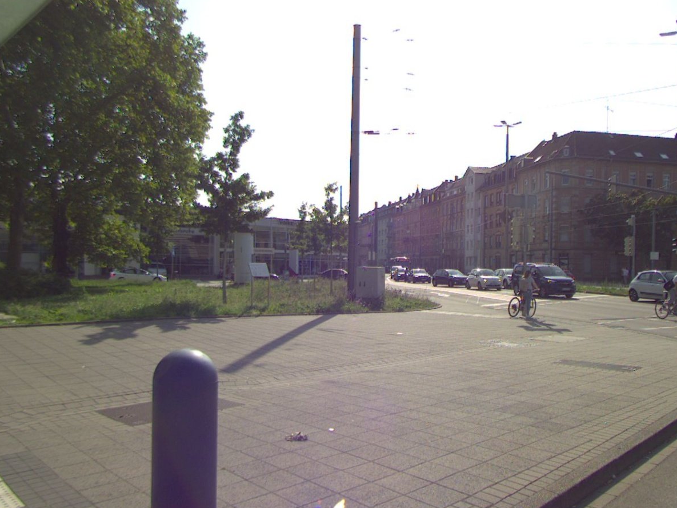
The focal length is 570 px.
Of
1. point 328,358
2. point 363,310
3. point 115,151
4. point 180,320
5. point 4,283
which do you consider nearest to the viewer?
point 328,358

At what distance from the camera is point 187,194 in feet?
128

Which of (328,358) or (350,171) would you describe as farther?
(350,171)

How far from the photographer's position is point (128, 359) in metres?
8.58

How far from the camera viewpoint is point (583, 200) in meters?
72.1

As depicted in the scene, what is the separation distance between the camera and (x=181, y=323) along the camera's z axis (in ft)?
41.7

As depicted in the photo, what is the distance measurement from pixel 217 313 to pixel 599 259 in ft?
225

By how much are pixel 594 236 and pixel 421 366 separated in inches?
2814

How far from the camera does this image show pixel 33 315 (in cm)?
1284

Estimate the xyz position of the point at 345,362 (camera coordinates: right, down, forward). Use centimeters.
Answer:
(12, 167, 903)

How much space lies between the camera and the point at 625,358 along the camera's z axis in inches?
364

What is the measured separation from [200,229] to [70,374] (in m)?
10.4

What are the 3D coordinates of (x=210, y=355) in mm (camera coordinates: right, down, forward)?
(-2039, 1572, 9105)

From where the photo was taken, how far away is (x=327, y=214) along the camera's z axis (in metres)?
28.9

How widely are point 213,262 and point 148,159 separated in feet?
139

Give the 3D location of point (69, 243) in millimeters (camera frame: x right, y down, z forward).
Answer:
(-16700, -622, 35966)

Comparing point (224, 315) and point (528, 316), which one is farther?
point (528, 316)

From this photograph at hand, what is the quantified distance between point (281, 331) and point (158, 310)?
3731 mm

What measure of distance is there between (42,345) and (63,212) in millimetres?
33651

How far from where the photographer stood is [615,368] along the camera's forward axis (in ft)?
26.7

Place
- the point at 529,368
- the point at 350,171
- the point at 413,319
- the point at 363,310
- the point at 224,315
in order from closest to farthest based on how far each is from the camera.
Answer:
1. the point at 529,368
2. the point at 224,315
3. the point at 413,319
4. the point at 363,310
5. the point at 350,171

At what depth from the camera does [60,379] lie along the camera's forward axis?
722 centimetres

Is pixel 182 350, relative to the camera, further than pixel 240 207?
No
